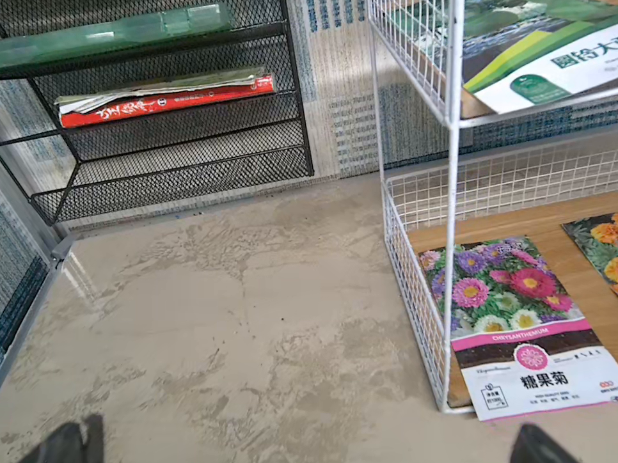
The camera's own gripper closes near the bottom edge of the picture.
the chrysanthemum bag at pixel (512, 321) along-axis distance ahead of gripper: 23.1 centimeters
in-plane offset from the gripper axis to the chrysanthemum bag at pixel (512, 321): right 18.7 centimeters, then down 17.2 centimeters
